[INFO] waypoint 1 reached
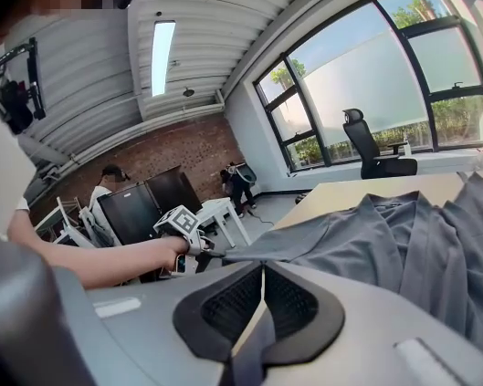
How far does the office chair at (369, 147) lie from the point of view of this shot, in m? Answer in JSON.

{"result_m": 0.99}

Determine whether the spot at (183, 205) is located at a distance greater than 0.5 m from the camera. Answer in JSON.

{"result": true}

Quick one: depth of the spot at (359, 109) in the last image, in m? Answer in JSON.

{"result_m": 1.25}

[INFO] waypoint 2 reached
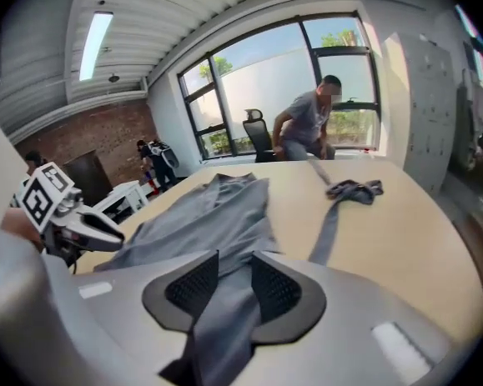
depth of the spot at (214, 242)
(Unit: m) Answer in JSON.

{"result_m": 0.22}

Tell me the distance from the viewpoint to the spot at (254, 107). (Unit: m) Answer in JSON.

{"result_m": 1.86}

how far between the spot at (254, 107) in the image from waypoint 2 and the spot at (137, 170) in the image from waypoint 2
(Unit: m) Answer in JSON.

{"result_m": 2.87}

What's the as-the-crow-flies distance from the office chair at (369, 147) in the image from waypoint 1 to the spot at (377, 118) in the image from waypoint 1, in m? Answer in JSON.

{"result_m": 0.69}

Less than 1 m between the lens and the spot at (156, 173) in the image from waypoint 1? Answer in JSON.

{"result": false}

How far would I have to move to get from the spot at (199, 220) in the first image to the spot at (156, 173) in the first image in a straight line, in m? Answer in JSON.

{"result_m": 2.83}

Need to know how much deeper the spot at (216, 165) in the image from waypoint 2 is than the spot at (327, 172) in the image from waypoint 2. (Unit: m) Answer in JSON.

{"result_m": 2.06}

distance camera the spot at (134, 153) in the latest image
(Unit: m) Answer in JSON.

{"result_m": 2.29}

